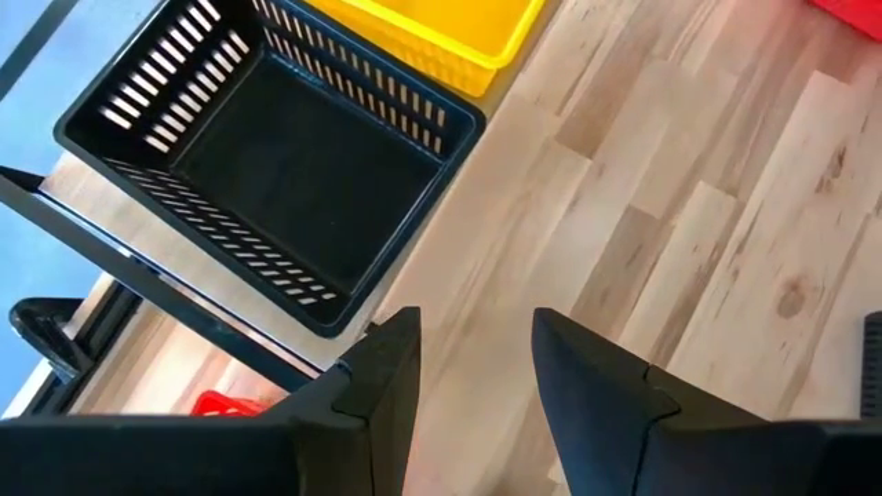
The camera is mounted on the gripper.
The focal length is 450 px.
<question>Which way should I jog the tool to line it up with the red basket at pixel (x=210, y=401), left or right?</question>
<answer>Left</answer>
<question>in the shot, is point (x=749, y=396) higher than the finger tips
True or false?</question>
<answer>False</answer>
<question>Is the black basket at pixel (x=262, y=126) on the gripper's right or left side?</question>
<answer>Left</answer>
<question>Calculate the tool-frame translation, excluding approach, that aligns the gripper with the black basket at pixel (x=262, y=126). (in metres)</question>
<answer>Left by 0.109 metres, then up by 0.038 metres</answer>
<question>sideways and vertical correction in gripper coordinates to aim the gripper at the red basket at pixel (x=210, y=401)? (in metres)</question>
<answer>Left by 0.197 metres, then down by 0.176 metres</answer>
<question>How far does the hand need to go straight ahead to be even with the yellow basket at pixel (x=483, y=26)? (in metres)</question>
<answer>0.182 metres</answer>
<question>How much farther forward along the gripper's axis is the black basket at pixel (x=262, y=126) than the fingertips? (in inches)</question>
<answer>6.0 inches</answer>
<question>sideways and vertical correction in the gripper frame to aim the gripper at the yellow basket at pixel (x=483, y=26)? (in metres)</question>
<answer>Right by 0.011 metres, then up by 0.089 metres</answer>
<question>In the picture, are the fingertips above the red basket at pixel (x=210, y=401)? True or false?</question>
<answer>True</answer>
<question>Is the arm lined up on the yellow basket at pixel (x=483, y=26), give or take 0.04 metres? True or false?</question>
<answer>False</answer>
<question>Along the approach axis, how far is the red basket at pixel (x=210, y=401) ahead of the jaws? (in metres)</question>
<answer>0.193 metres</answer>
